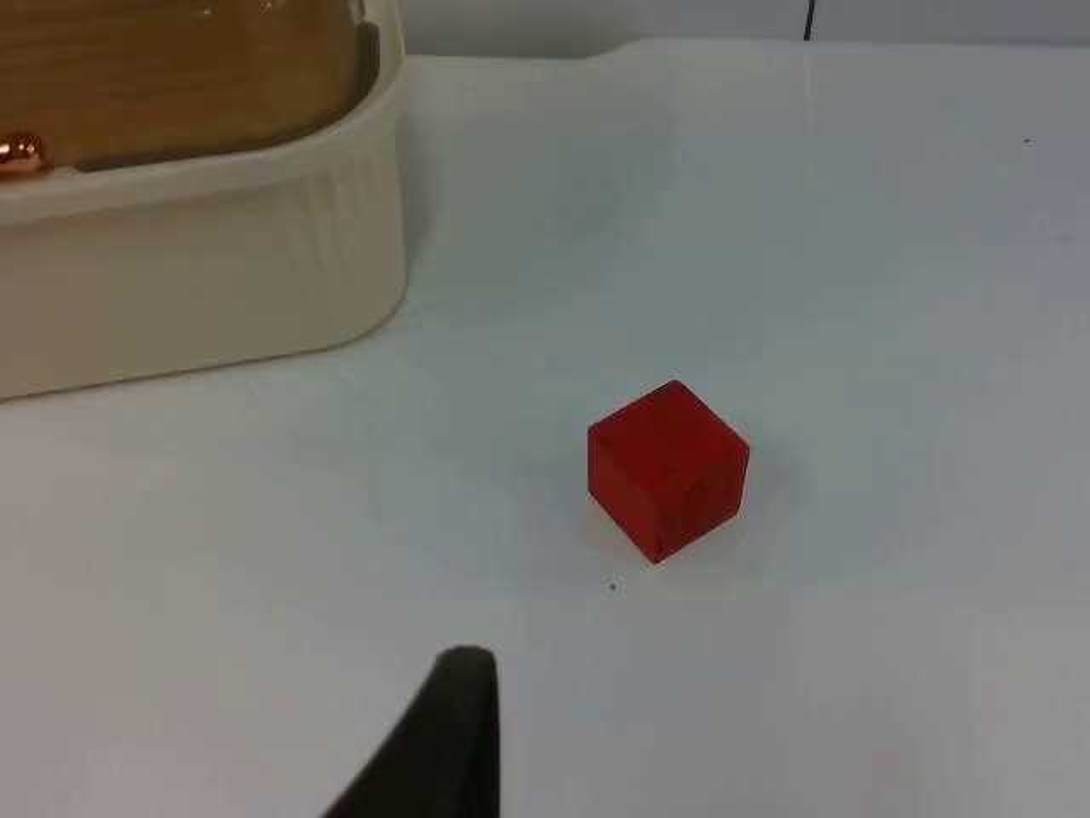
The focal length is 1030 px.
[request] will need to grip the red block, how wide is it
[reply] 6.9 cm or so.
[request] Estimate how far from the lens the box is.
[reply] About 47.6 cm from the camera.
